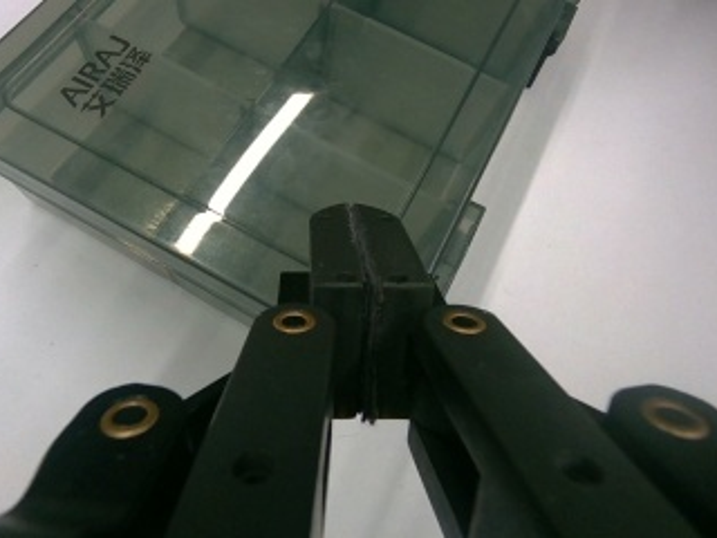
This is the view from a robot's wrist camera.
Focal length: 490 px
From the viewpoint of this photo, pixel x=258, y=225 is 129mm away.
From the viewpoint of this photo, pixel x=628, y=81 is 227mm away.
From the viewpoint of this photo, pixel x=406, y=415 is 92mm away.
From the viewpoint of this photo, pixel x=32, y=274 is 151mm away.
From the viewpoint of this photo, pixel x=160, y=270 is 151mm away.
From the viewpoint of this photo, pixel x=639, y=97 is 224mm away.
The distance from the camera to pixel x=337, y=263 is 93mm.
